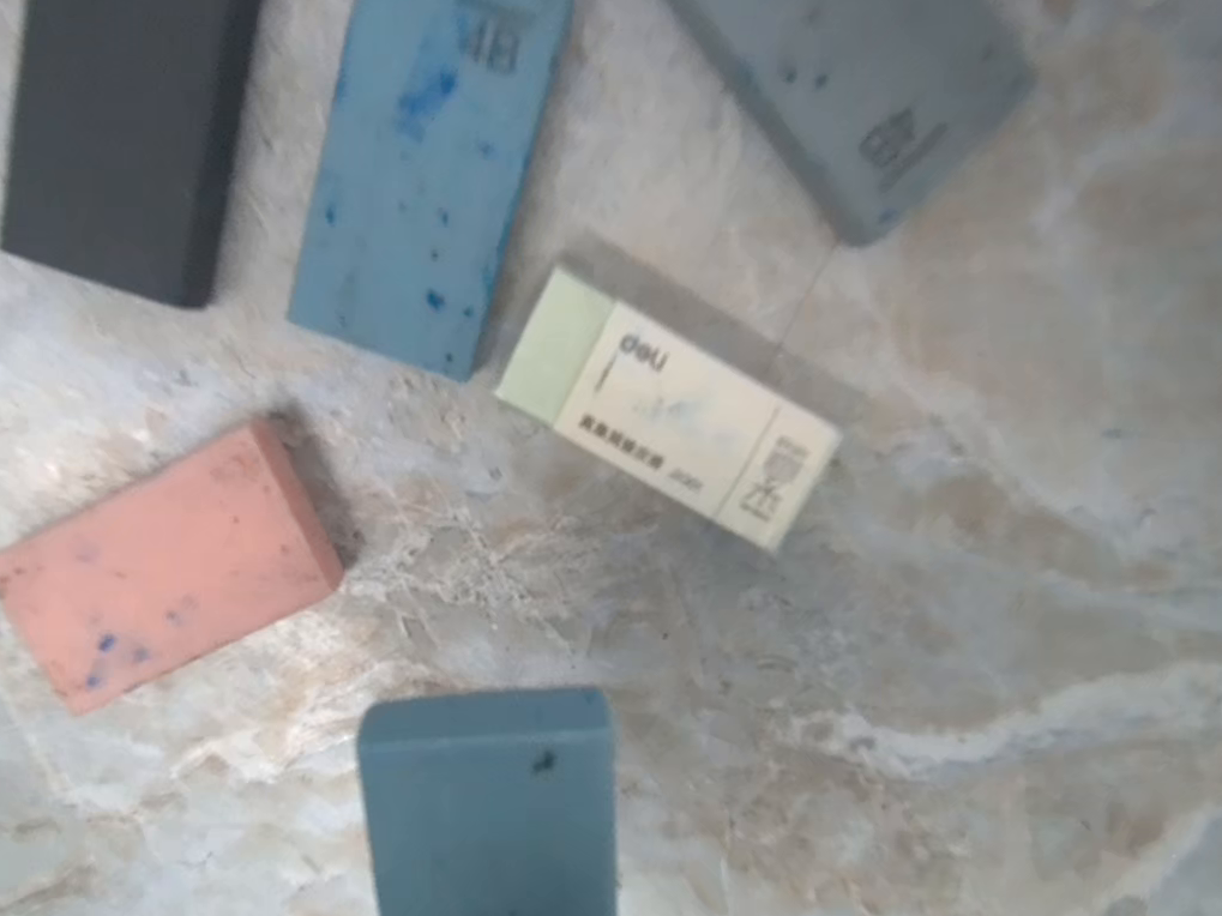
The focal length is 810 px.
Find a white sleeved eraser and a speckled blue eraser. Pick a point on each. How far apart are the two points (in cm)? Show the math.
White sleeved eraser: at (664, 409), depth ≈ 10.2 cm
Speckled blue eraser: at (428, 149), depth ≈ 9.8 cm
Offset across the image ≈ 4.1 cm
Depth offset = 10.2 − 9.8 = 0.4 cm
Total distance = √(offset across the image² + depth offset²) = √(4.1² + 0.4²) = 4.1 cm
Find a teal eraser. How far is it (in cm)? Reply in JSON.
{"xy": [485, 859], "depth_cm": 7.9}
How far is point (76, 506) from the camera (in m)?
0.120
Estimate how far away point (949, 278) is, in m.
0.109
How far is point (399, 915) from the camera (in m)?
0.080
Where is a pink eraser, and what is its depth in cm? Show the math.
Location: (161, 565)
Edge pixels: (23, 641), (317, 494)
Span in the image = √((317 − 23)² + (641 − 494)²) = 329 px
Physical span ≈ 4.6 cm
Depth = focal length × physical span ÷ span in the image = 810 × 4.6 ÷ 329 = 11.3 cm
